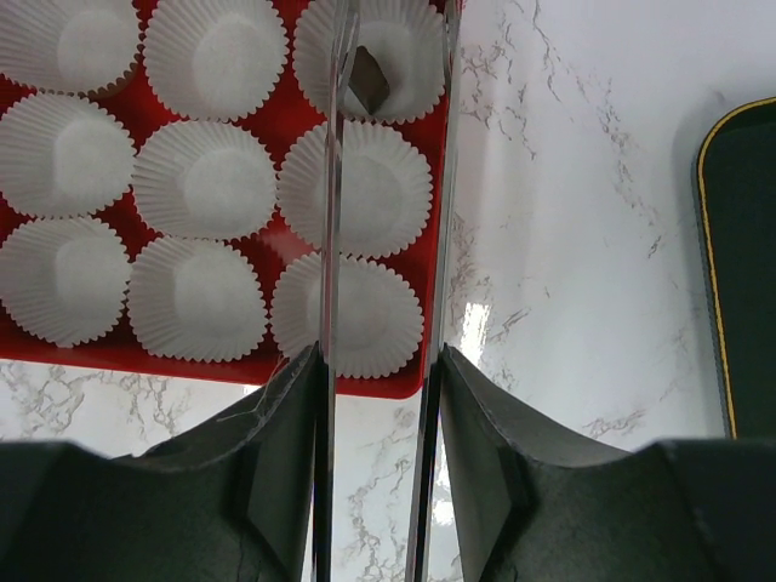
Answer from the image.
Compared with the jaws, the dark green tray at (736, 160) is off to the right.
From the end effector fingertips to the dark brown chocolate it is 0.152 m.
The scene depth at the dark green tray is 0.253 m.
